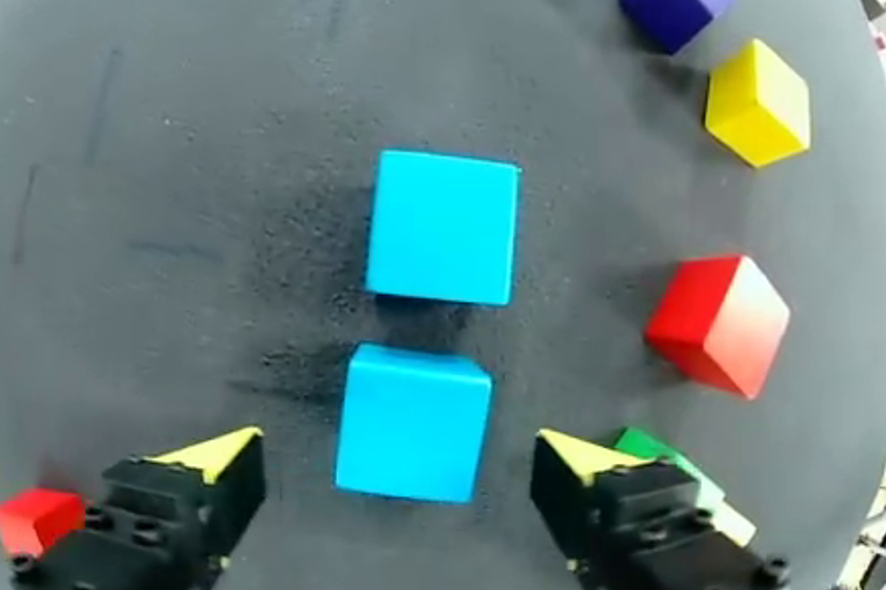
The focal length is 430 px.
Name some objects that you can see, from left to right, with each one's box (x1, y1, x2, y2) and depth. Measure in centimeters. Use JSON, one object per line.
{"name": "blue cube", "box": [335, 345, 493, 503], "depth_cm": 8.7}
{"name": "blue cube", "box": [367, 150, 519, 306], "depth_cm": 8.8}
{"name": "green cube", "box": [614, 426, 724, 511], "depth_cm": 10.9}
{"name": "red cube", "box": [645, 255, 791, 399], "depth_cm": 8.7}

